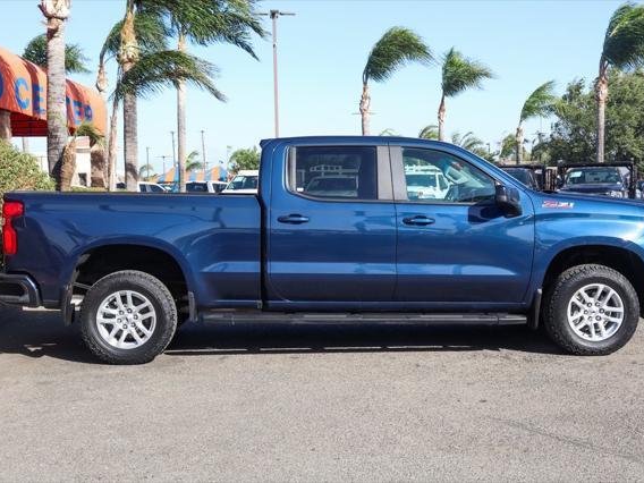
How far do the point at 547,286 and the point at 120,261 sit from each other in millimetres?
3746

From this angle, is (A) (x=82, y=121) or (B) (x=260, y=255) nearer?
(B) (x=260, y=255)

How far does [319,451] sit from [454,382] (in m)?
1.72

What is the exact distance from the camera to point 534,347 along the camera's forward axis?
6.86 metres

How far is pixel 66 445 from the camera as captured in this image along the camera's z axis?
14.7 feet

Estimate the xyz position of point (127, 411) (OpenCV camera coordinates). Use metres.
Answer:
(-1.31, 1.14, 5.11)

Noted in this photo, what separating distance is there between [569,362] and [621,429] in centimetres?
166

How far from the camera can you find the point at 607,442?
14.5 feet

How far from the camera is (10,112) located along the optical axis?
20.9 metres

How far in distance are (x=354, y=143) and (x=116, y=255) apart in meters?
2.28

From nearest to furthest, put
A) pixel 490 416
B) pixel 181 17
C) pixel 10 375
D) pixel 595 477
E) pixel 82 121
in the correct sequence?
pixel 595 477 < pixel 490 416 < pixel 10 375 < pixel 181 17 < pixel 82 121

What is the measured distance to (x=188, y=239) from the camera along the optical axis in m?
6.23

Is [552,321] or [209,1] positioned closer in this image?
[552,321]

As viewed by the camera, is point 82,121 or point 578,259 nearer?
point 578,259

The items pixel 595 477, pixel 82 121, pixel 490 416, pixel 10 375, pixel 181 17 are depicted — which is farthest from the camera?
pixel 82 121

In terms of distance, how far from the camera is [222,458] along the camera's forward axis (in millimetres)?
4246

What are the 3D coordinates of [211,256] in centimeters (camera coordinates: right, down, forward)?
(-91, 13, 626)

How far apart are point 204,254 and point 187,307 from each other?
612mm

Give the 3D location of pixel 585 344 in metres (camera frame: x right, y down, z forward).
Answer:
(2.23, 0.87, 6.40)

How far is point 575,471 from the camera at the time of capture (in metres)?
4.02

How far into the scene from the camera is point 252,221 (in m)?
6.24

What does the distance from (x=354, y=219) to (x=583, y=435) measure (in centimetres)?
254

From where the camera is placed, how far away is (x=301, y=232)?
624cm
